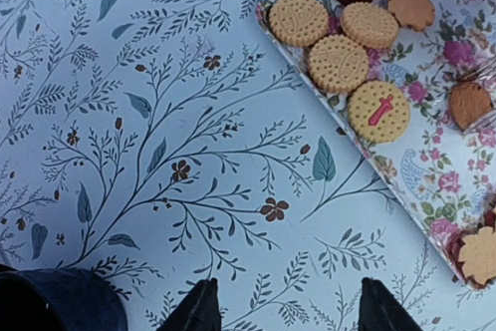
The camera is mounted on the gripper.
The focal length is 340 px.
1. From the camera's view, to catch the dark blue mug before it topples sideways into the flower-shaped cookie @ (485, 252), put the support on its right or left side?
Right.
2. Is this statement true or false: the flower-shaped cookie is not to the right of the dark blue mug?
False.
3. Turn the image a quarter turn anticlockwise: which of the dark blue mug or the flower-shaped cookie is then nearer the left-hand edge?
The flower-shaped cookie.
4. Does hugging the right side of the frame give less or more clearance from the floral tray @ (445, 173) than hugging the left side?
Less.
